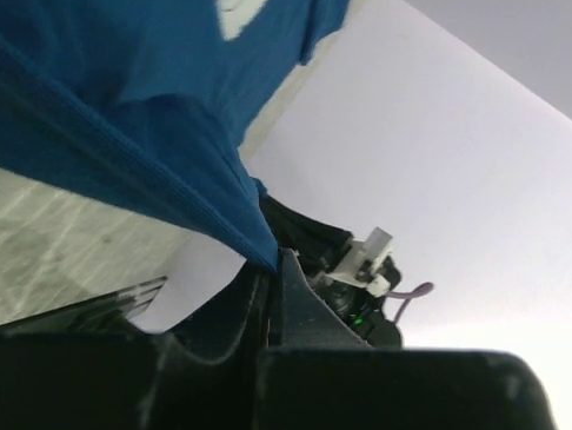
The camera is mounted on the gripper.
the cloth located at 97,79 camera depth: 22.0 cm
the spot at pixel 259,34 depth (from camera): 40.1 cm
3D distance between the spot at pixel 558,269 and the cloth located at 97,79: 92.8 cm
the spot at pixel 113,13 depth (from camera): 19.7 cm
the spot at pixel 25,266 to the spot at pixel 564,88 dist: 92.0 cm
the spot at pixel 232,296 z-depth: 10.0 cm
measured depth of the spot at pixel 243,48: 38.5 cm
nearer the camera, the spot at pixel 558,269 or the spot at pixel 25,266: The spot at pixel 25,266
